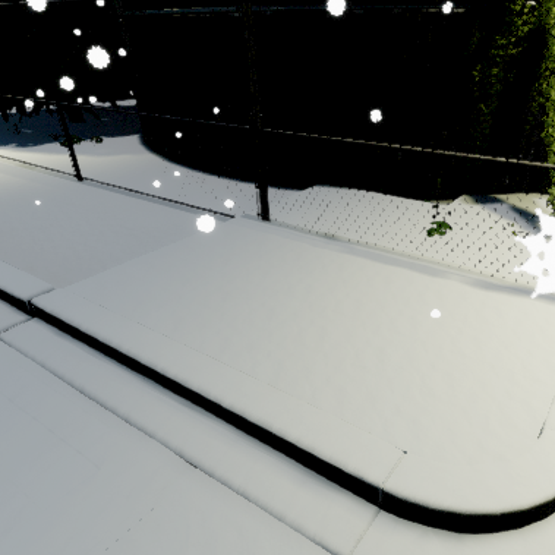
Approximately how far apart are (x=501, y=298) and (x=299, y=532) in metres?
3.24

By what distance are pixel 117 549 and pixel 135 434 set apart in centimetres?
98

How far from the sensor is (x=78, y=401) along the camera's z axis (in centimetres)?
425

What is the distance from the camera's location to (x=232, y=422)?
368 cm

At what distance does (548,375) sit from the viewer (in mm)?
3556

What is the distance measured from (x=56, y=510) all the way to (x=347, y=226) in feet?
16.2

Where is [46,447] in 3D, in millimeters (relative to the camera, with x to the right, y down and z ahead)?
(-1739, 1318, 3807)

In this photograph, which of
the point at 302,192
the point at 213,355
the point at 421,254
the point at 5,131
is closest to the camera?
the point at 213,355

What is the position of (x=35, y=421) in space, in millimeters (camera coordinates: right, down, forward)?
(-1929, 1186, 4070)

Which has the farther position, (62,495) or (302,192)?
(302,192)

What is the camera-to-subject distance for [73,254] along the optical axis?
24.4ft

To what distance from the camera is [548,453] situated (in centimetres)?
284

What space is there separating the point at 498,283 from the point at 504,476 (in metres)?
2.80

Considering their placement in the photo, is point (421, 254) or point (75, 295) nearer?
point (75, 295)

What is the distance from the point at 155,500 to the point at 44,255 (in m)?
5.40

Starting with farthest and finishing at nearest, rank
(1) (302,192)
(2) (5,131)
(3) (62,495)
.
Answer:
(2) (5,131) > (1) (302,192) > (3) (62,495)

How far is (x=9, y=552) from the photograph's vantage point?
3.02 metres

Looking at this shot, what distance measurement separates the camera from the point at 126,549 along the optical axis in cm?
295

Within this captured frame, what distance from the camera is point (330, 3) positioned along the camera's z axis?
3.87 m

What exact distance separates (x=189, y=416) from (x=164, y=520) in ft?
2.84

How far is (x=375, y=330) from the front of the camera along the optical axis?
4.37 meters

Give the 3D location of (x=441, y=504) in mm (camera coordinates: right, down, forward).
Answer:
(993, 1371, 2637)

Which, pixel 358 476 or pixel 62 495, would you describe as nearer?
pixel 358 476
